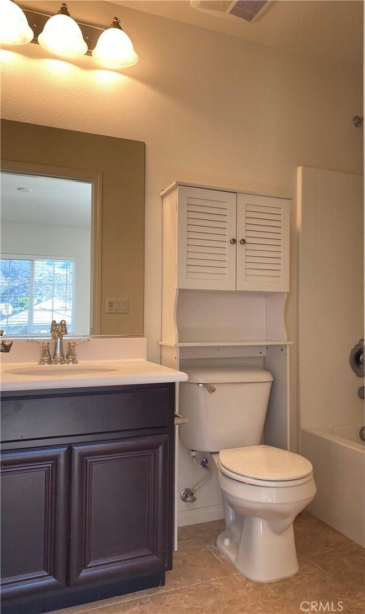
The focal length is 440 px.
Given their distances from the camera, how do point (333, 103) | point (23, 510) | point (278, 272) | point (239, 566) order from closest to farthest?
point (23, 510), point (239, 566), point (278, 272), point (333, 103)

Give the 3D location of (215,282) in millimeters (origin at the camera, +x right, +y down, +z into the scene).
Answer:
(153, -115, 2064)

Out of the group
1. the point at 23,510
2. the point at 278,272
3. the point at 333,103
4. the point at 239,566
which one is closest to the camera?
the point at 23,510

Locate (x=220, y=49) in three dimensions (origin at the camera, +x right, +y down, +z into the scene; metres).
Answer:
(0.20, -1.35, 2.33)

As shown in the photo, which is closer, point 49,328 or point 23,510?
point 23,510

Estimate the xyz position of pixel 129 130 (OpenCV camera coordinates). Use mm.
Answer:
(-253, -844, 2115)

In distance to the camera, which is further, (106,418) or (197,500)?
(197,500)

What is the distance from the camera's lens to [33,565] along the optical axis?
142 centimetres

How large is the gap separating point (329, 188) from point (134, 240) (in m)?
1.22

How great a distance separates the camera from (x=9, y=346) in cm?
171

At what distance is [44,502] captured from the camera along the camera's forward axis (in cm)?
143

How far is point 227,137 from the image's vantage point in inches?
92.0

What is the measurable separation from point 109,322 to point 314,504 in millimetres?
1431

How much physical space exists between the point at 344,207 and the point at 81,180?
1506 mm

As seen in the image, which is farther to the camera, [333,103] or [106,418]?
[333,103]

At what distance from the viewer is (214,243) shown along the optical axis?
206cm

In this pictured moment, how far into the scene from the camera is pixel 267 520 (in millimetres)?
1724

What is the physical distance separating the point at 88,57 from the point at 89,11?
23cm

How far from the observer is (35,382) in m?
1.36

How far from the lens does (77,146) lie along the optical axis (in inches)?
78.4

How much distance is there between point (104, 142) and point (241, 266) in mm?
862

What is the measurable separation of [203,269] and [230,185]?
57cm

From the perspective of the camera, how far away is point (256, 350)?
7.82 feet
